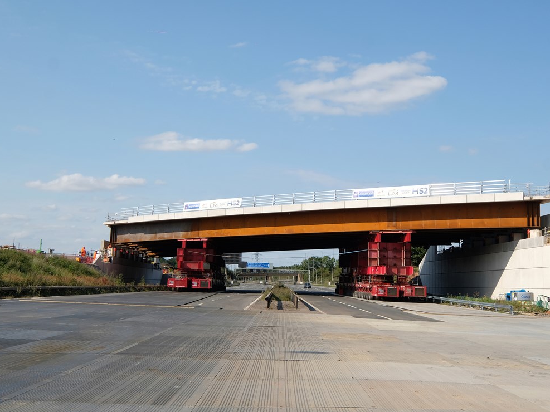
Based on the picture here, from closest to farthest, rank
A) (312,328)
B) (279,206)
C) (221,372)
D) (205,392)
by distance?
(205,392) < (221,372) < (312,328) < (279,206)

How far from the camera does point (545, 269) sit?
3835 centimetres

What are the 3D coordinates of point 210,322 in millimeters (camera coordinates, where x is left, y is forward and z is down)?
(2635, 20953, 4756)

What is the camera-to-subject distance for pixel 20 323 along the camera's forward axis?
55.2ft

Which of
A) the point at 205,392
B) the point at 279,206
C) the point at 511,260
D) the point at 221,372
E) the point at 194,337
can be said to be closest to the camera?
the point at 205,392

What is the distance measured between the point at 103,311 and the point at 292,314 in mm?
10065

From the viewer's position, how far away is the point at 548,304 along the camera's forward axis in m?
37.0

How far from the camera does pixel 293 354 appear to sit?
13.3 m

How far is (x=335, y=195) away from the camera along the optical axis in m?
50.7

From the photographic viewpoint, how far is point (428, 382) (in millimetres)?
10269

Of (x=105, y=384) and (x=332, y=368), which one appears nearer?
(x=105, y=384)

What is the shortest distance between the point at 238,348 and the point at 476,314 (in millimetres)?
23976

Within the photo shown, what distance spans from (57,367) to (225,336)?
721 centimetres

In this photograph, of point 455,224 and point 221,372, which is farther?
point 455,224

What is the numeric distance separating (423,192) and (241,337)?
34605mm

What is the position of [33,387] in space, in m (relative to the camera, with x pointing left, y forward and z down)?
(3.94, 8.30, 2.96)

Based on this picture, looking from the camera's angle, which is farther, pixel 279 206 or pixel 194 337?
pixel 279 206

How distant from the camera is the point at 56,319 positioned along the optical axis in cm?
1857

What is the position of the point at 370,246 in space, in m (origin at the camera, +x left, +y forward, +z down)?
(-9.34, 50.65, 4.00)

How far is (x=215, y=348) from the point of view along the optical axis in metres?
13.7

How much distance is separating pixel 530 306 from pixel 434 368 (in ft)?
94.4

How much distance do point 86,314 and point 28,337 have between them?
7661 millimetres

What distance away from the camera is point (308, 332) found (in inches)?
749
